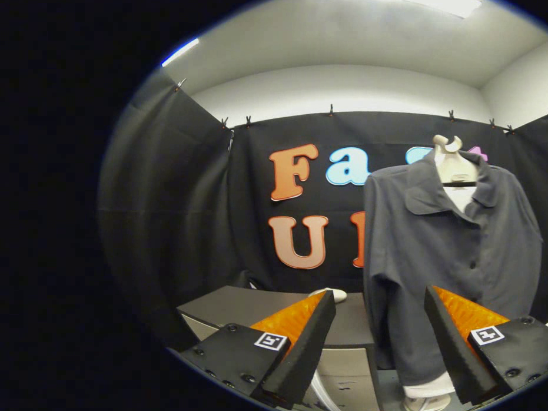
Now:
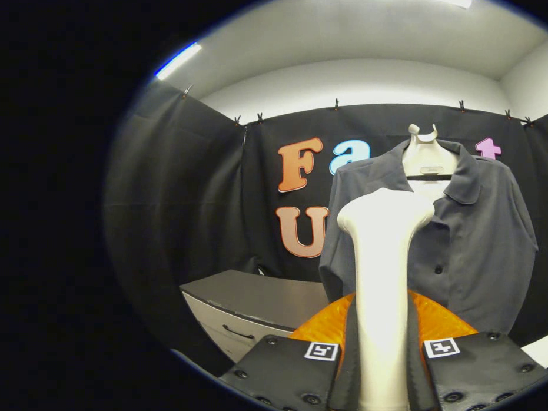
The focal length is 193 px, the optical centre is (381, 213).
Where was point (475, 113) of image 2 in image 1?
[463, 122]
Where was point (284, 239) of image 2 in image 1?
[278, 251]
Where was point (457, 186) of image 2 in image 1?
[482, 191]
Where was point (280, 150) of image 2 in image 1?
[272, 156]
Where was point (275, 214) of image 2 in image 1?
[268, 224]
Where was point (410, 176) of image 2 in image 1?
[444, 183]
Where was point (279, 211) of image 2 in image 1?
[272, 221]
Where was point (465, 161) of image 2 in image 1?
[485, 170]
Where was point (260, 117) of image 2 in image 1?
[248, 120]
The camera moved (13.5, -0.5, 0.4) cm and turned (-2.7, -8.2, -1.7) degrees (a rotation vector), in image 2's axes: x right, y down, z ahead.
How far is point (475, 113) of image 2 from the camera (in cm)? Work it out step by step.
In image 1: (463, 122)
Lens distortion: too large to triangulate
Depth ≈ 102.8 cm
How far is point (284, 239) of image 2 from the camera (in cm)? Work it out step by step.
In image 1: (278, 251)
Lens distortion: too large to triangulate
Depth ≈ 100.8 cm
